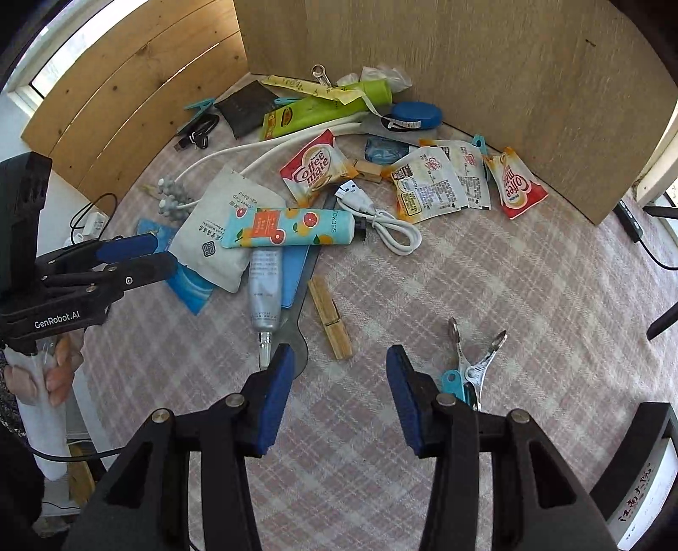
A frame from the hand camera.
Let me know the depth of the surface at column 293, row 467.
Approximately 15.6 centimeters
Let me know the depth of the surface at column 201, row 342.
Approximately 20.1 centimeters
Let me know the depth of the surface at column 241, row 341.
Approximately 19.3 centimeters
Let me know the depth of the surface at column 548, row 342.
Approximately 14.3 centimeters
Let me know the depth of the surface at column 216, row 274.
Approximately 19.5 centimeters
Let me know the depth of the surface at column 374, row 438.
Approximately 15.3 centimeters
